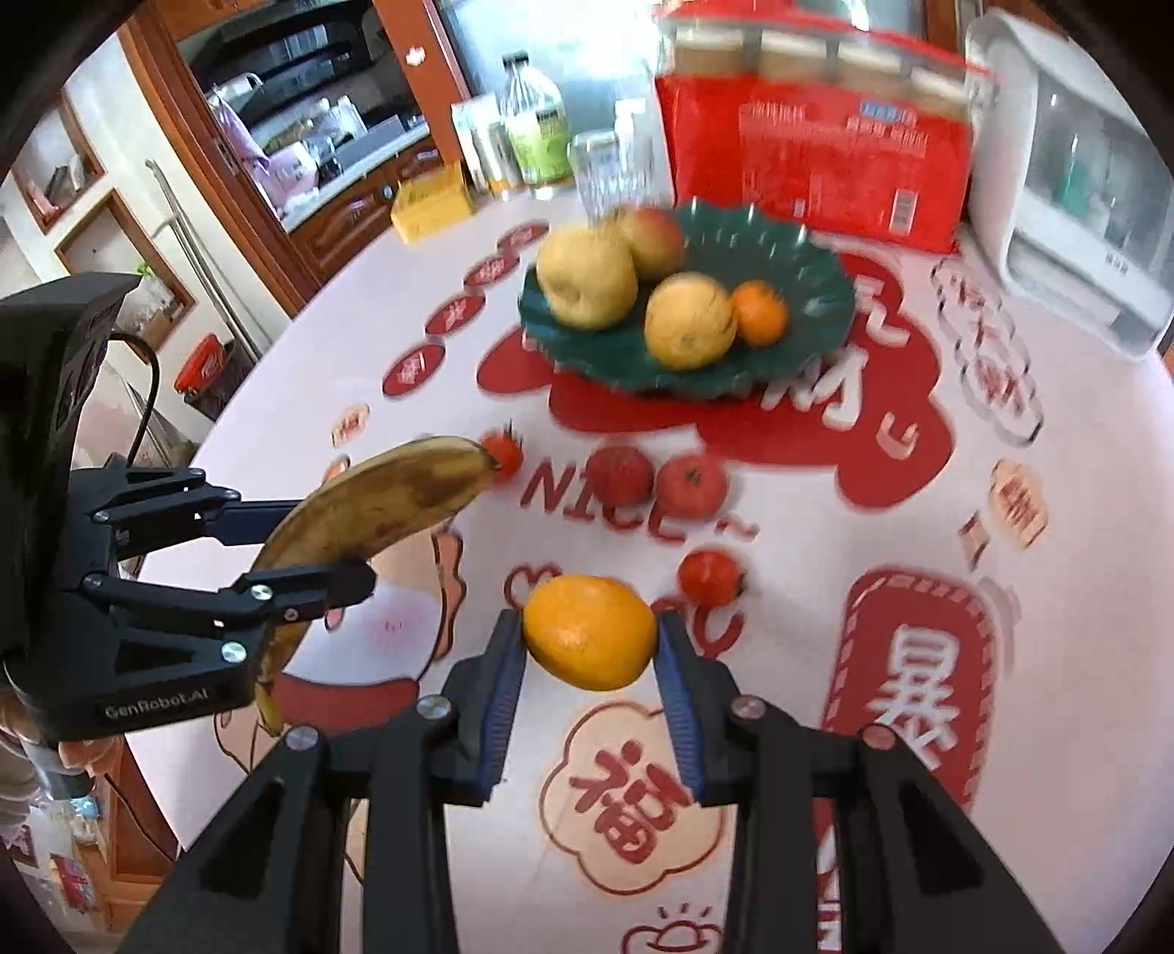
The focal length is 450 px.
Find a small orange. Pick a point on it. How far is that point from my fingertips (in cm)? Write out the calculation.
Where the fingertips would meet: pixel (592, 628), depth ≈ 12.9 cm
Small orange: pixel (588, 630), depth ≈ 10.4 cm
Ahead = object depth − fingertip depth = 10.4 − 12.9 = -2.5 cm
Right of the fingertips ≈ -0.1 cm
Down from the fingertips ≈ -0.7 cm
Straight-line distance = √(ahead² + right² + down²) = √((-2.5)² + (-0.1)² + (-0.7)²) = 2.6 cm
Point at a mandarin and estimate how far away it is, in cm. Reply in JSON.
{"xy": [759, 312], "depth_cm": 23.3}
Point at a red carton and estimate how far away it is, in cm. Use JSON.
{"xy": [815, 158], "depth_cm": 24.8}
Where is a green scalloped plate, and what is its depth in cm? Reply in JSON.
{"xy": [821, 293], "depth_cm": 25.3}
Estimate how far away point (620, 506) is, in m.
0.219
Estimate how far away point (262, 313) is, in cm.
107.7
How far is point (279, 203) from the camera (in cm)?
85.7
